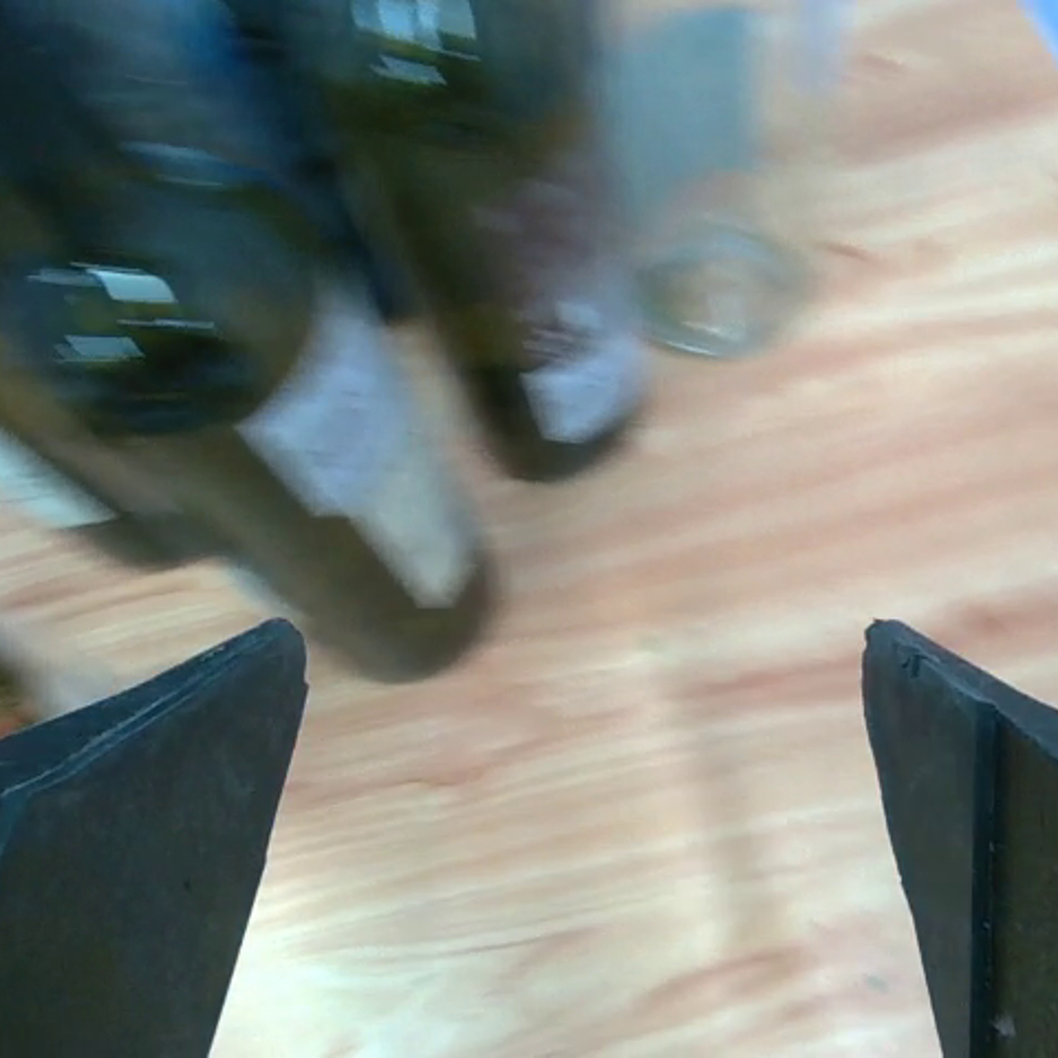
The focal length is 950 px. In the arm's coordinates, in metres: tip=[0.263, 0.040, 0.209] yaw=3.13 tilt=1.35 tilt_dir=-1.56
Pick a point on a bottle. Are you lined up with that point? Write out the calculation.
Bottle: at (450, 78)
Going straight down, the gripper lands at: (668, 846)
Error right in the image ≈ -0.037 m
Error up in the image ≈ 0.150 m
Image right, in the arm's axes = (cos(yaw), sin(yaw)) = (cos(3.13), sin(3.13)) = (-1.000, 0.012)
Image up, in the arm's axes = (-sin(yaw), cos(yaw)) = (-0.012, -1.000)
Move = error right * image right + error up * image up = -0.037 * (-1.000, 0.012) + 0.150 * (-0.012, -1.000) = (0.035, -0.150) m
Goal = tip + move = (0.263, 0.040) + (0.035, -0.150) = (0.298, -0.110) m
Distance to move = sqrt(0.035^2 + (-0.150)^2) = 0.154 m
Lined up (within 0.02 m)? 0.154 >= 0.02, so no
